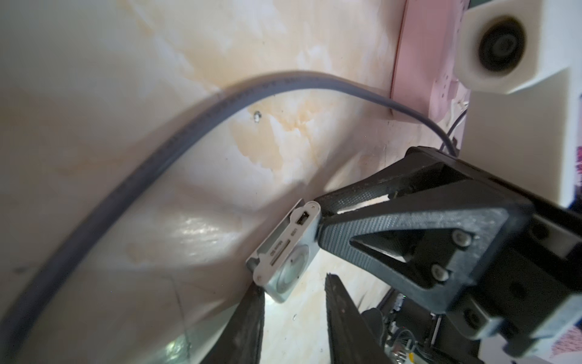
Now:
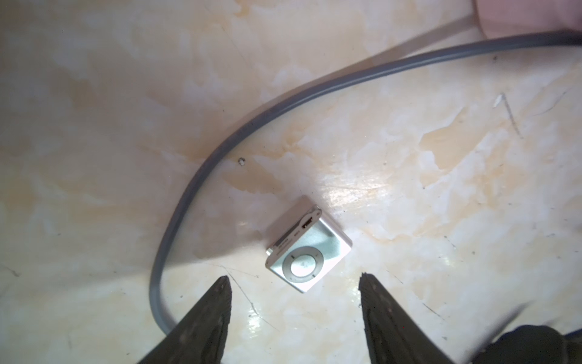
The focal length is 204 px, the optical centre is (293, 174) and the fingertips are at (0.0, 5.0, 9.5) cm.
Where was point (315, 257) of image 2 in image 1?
[305, 255]
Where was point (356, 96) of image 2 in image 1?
[345, 104]
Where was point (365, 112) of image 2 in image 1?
[345, 121]
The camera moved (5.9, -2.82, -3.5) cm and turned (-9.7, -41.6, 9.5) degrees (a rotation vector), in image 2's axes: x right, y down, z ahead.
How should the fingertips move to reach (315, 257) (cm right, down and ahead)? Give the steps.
In image 1: (305, 255)
Lens distortion: small
Corrected for the turn = (305, 255) rotated by (9.7, 41.6, -9.5) degrees = (507, 221)
Shift in x = 507 − 315 = 192 px
Pixels from centre = 507 − 293 = 214 px
Depth = (focal length × move right − pixels from centre × move ahead) / shift = (204 × 5.9 − 214 × (-3.5)) / 192 = (1203.6 − (-749)) / 192 = 1952.6 / 192 = 10.2 cm
Right of the camera ≈ 1.1 cm
Down from the camera ≈ 3.9 cm
Offset = (right, down, depth) − fingertips = (1.1, 3.9, 10.2) − (0.0, 5.0, 9.5) = (1.1, -1.1, 0.7) cm
Would closing now pinch that exact spot? maybe
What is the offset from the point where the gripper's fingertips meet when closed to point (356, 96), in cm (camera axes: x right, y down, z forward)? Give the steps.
In image 1: (345, 104)
Lens distortion: small
Corrected for the turn = (345, 104) rotated by (9.7, 41.6, -9.5) degrees = (585, -44)
Shift in x = 585 − 356 = 229 px
Pixels from centre = 585 − 293 = 292 px
Depth = (focal length × move right − pixels from centre × move ahead) / shift = (204 × 5.9 − 292 × (-3.5)) / 229 = (1203.6 − (-1022)) / 229 = 2225.6 / 229 = 9.7 cm
Right of the camera ≈ 3.0 cm
Down from the camera ≈ -3.5 cm
Offset = (right, down, depth) − fingertips = (3.0, -3.5, 9.7) − (0.0, 5.0, 9.5) = (3.0, -8.5, 0.2) cm
Would closing now pinch that exact spot? no
